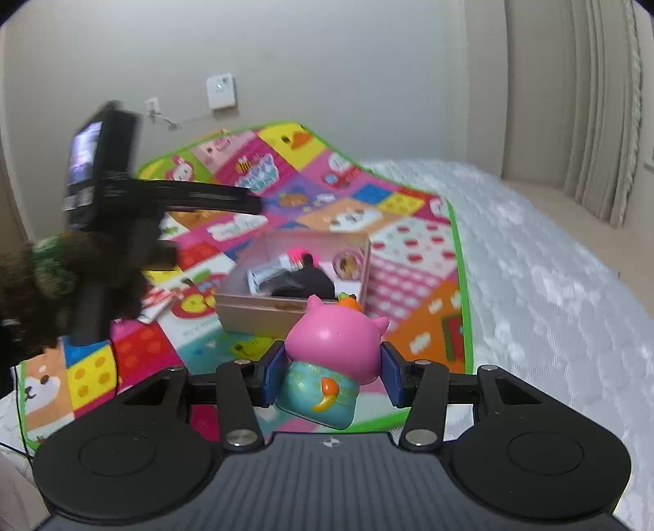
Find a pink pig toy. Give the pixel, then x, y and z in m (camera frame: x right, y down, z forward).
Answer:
(335,347), at (0.001, 0.029, 0.121)

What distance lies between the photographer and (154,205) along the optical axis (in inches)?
7.20

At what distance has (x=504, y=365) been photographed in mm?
331

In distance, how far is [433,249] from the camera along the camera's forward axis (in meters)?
0.559

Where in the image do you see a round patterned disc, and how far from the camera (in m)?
(348, 264), 0.492 m

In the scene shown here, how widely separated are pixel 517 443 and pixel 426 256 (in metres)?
0.518

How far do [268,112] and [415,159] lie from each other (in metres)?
0.734

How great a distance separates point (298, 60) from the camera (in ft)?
3.656

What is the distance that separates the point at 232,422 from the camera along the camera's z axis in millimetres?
61

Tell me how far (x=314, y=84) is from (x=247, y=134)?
1.749 ft

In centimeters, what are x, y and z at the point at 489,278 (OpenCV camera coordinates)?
(27.5, 0.5, 48.5)

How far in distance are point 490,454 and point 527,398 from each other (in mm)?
32

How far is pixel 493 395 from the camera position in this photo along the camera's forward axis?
0.071m

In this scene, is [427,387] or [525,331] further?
[525,331]

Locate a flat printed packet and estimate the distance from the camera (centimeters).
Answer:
(157, 302), 47.1 centimeters

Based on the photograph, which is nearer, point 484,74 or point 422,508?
point 422,508

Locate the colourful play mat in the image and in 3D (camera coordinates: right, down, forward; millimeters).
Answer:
[413,253], at (151, -41, 556)

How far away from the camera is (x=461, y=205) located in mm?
765

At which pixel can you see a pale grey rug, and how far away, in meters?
(531,286), 0.457 meters

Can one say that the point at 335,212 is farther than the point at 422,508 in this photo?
Yes

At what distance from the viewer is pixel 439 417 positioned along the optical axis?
0.209 ft

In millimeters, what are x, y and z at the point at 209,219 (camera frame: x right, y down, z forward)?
(-338, -155, 780)

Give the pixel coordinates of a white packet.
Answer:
(266, 272)
